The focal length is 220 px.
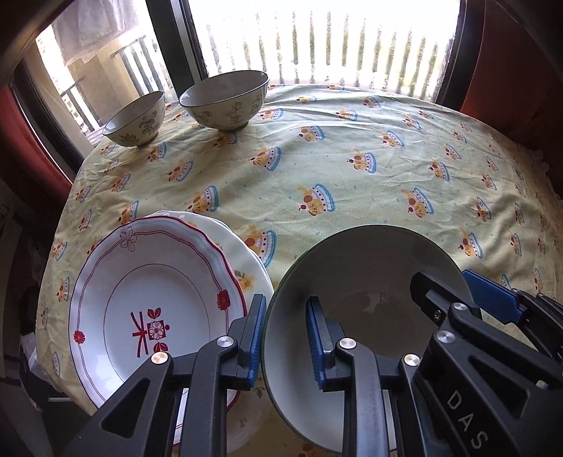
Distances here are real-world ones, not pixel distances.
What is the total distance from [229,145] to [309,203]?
0.466ft

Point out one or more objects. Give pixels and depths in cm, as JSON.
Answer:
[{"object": "large grey bowl", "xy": [362, 281], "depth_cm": 12.8}]

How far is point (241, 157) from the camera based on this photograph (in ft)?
0.80

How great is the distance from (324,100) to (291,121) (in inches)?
3.59

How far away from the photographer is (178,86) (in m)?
0.43

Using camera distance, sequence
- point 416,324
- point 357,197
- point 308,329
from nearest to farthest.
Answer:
1. point 308,329
2. point 416,324
3. point 357,197

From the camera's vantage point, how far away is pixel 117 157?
291 mm

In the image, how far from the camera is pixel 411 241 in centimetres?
11.2

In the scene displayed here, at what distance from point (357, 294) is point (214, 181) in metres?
0.19

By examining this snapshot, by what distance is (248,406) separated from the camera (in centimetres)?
10.0

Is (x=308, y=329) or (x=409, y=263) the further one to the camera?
(x=409, y=263)

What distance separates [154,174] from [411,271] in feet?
1.04

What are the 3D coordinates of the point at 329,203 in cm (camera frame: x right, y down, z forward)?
(4.5, -4.2, 20.9)

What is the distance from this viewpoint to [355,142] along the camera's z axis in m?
0.25

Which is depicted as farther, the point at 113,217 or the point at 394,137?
the point at 394,137

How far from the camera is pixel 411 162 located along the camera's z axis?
0.758 feet

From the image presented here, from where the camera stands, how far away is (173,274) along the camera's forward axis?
15.4 cm

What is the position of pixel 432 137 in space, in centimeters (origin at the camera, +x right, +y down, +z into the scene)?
(24.4, -17.7, 26.0)
